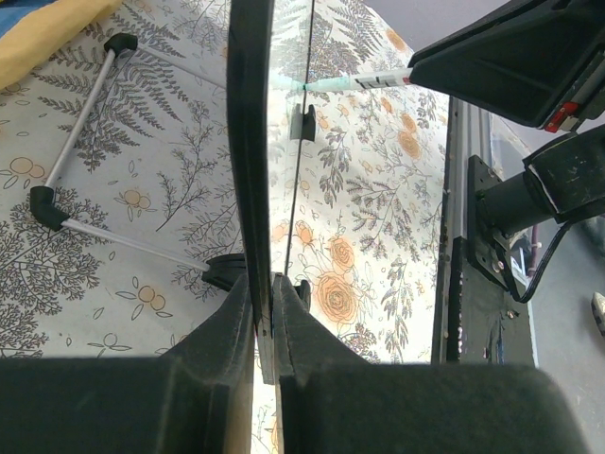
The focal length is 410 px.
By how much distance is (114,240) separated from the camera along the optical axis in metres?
0.220

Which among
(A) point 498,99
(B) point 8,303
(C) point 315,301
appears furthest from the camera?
(C) point 315,301

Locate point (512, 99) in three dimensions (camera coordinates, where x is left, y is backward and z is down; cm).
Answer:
(-12.5, -25.3, -7.6)

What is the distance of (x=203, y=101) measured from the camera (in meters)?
0.312

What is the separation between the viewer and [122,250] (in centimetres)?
22.2

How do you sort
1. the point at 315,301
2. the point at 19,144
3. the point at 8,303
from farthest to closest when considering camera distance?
the point at 315,301 > the point at 19,144 > the point at 8,303

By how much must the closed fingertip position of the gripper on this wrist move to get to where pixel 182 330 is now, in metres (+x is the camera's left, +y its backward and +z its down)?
(0.054, -0.076, 0.038)

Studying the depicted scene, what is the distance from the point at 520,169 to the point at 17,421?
0.777 metres

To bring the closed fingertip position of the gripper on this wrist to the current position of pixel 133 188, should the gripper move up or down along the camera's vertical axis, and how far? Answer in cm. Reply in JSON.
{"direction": "up", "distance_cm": 4.4}

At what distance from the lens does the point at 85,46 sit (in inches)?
10.39

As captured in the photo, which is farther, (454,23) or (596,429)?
(454,23)

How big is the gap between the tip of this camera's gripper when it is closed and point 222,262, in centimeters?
10.9

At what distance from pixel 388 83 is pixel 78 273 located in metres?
0.217

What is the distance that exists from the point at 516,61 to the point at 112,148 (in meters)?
0.244

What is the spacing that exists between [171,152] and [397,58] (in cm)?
43.3

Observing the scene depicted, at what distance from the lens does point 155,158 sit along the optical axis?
26.2 cm

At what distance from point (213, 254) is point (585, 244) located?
725 mm

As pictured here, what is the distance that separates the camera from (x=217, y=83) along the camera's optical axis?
331mm

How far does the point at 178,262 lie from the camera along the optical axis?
0.788 feet

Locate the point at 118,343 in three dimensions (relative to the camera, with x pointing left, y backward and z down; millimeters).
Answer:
(94, -200, 60)

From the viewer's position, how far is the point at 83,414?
0.097 ft

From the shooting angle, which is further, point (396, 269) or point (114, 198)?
point (396, 269)

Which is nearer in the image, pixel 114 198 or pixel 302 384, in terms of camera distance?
pixel 302 384

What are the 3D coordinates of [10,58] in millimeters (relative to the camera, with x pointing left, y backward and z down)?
(151, -198, -88)

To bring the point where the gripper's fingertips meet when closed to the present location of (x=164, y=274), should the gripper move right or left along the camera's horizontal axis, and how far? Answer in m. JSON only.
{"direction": "left", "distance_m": 0.067}

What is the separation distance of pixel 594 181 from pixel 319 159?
0.897 feet

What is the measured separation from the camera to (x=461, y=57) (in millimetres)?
245
